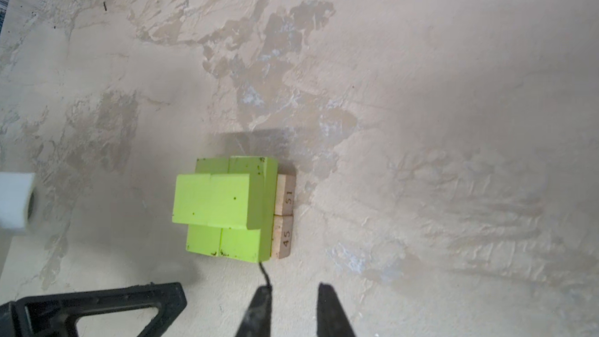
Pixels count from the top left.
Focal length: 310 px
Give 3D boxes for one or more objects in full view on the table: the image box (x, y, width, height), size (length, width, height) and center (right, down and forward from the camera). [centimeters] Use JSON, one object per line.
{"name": "wooden number block", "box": [271, 216, 22, 43], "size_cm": [2.4, 0.8, 1.5], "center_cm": [-1.0, 3.9, 20.7]}
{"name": "wooden number block", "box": [274, 174, 22, 42], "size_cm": [2.3, 0.7, 1.5], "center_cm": [-0.8, 1.4, 20.9]}

